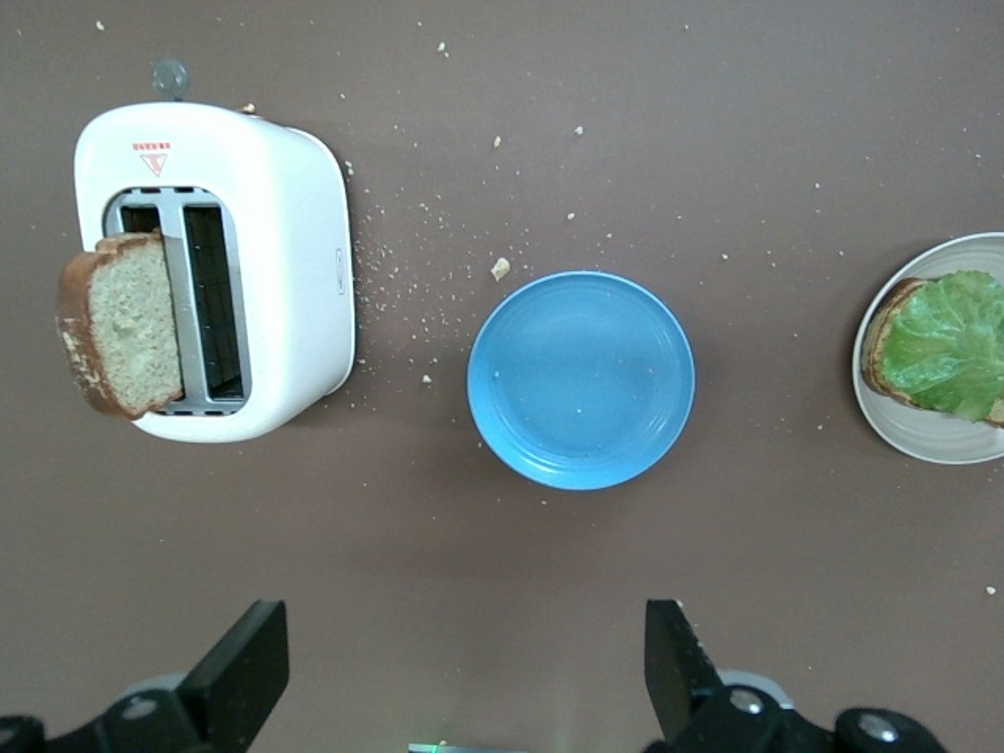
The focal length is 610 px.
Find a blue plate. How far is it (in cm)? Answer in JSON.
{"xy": [581, 369], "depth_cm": 54.9}
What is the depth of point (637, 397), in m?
0.55
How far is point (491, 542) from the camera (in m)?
0.60
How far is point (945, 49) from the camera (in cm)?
47.3
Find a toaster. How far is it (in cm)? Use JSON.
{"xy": [242, 192], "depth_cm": 37.5}
